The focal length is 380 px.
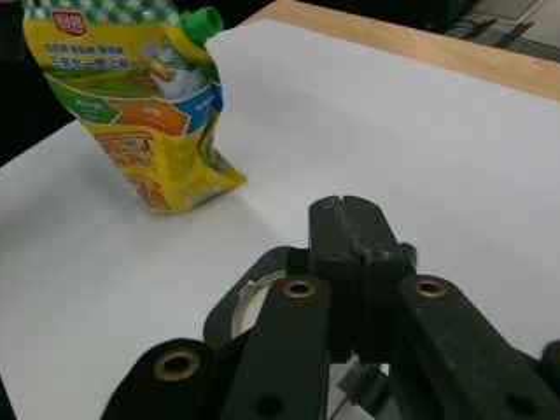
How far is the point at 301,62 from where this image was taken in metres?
0.490

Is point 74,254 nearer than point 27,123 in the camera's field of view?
Yes

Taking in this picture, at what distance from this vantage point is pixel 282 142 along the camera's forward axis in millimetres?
407

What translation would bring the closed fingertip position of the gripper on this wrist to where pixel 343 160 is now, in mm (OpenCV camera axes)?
(45, -55, 256)

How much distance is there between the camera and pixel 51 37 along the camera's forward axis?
0.870ft

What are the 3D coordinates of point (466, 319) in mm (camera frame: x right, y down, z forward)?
(31, 18, 62)

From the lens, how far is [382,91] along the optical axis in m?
0.412

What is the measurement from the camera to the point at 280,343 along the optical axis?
5.9cm

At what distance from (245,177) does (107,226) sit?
0.497ft

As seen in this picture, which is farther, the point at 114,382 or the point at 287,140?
the point at 287,140

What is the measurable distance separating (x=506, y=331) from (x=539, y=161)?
15.5 centimetres

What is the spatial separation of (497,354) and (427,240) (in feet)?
0.823

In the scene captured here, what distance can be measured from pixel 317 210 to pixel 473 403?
2.73 inches

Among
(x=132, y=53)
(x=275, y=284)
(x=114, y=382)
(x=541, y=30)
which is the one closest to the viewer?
(x=275, y=284)

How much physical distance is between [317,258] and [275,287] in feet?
0.040

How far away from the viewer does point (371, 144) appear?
1.208 ft

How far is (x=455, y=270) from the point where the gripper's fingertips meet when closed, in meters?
0.196

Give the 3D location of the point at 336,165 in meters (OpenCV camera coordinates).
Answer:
(0.056, -0.043, 0.365)

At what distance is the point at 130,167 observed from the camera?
1.136ft

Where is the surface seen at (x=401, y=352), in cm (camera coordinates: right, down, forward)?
(2.4, 2.8, 7.4)

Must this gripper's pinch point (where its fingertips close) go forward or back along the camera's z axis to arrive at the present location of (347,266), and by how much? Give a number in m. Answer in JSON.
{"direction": "back", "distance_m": 0.031}

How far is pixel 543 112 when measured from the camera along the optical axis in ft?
1.088

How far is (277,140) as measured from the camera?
410 mm

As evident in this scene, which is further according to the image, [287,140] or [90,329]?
[287,140]

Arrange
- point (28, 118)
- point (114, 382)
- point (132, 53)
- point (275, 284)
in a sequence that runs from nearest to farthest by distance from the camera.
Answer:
point (275, 284)
point (132, 53)
point (114, 382)
point (28, 118)

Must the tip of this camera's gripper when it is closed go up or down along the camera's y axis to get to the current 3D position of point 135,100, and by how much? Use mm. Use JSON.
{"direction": "up", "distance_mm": 88}

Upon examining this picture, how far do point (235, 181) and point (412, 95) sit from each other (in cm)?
20.7
